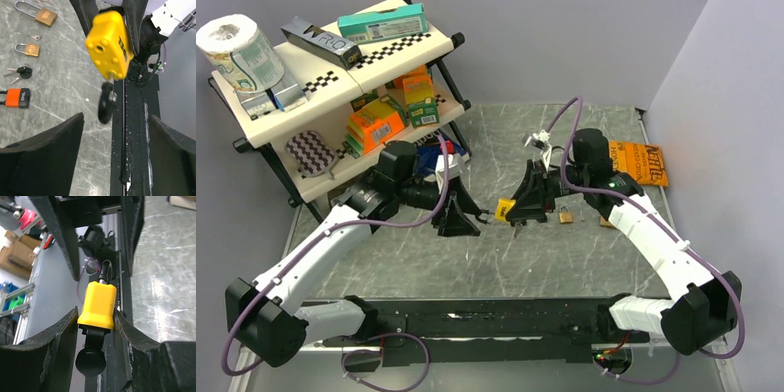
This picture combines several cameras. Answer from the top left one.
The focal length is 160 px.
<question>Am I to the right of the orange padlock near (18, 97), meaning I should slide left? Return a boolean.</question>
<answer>true</answer>
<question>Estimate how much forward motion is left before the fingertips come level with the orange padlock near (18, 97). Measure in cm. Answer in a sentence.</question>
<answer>The along-axis distance from the fingertips to the orange padlock near (18, 97) works out to 14.1 cm.</answer>
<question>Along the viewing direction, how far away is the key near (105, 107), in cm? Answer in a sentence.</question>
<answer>In this image, the depth of the key near (105, 107) is roughly 12.3 cm.</answer>
